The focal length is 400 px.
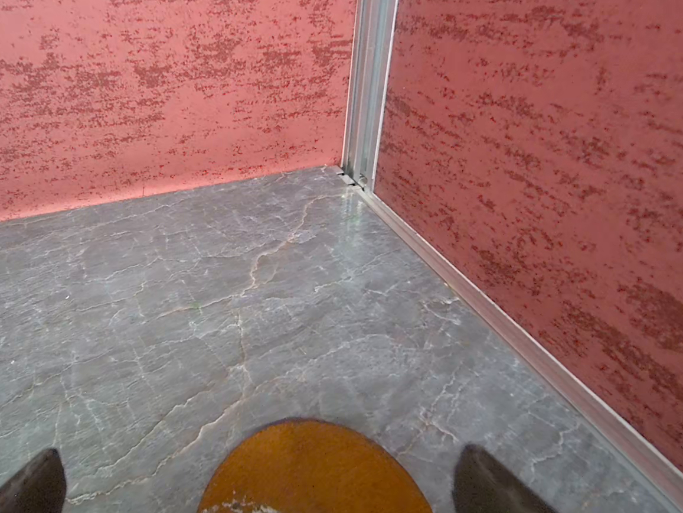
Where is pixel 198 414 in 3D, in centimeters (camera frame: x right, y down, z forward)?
(-8.5, 8.7, 22.6)

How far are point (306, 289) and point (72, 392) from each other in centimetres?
17.8

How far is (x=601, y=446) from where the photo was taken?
25.0 centimetres

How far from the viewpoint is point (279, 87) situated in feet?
1.49

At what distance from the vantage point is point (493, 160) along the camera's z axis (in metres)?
0.38

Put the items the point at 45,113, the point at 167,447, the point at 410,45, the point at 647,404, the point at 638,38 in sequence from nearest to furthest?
the point at 167,447
the point at 638,38
the point at 647,404
the point at 45,113
the point at 410,45

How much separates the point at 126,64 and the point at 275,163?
0.21 meters

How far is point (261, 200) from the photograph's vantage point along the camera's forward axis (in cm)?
42.0

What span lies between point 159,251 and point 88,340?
0.342 feet

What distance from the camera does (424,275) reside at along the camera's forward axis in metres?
0.35

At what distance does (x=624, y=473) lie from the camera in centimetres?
24.0

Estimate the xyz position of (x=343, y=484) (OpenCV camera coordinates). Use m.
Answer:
(-0.001, 0.104, 0.202)

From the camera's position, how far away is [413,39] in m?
0.43

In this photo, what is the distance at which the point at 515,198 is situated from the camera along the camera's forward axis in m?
0.37

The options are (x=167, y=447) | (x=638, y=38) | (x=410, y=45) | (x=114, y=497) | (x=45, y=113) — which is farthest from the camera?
(x=410, y=45)

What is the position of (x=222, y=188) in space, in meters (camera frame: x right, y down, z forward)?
(-0.136, -0.073, 0.432)

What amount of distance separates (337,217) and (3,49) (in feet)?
1.14

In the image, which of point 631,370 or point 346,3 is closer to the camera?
point 631,370

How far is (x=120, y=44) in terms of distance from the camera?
13.70 inches

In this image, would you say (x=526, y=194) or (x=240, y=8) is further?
(x=240, y=8)

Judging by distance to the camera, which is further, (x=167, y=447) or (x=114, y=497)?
(x=167, y=447)

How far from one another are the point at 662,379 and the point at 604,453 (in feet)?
0.28

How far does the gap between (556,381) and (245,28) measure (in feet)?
1.34
